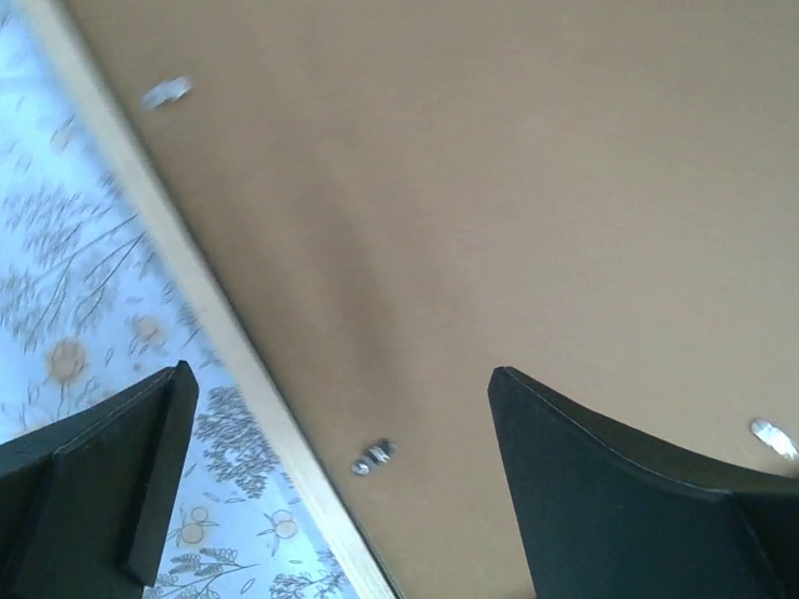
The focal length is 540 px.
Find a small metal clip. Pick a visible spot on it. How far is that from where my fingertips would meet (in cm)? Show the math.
Where the fingertips would meet: pixel (341, 373), depth ≈ 14.9 cm
Small metal clip: pixel (169, 92), depth ≈ 24.7 cm
Forward = object depth - fingertip depth = 24.7 - 14.9 = 9.8 cm
Right of the fingertips ≈ -8.2 cm
Down from the fingertips ≈ -11.7 cm
Straight-line distance = sqrt(forward^2 + right^2 + down^2) = sqrt(9.8^2 + (-8.2)^2 + (-11.7)^2) = 17.3 cm
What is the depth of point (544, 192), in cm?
23.5
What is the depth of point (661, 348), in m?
0.239
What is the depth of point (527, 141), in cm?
23.4
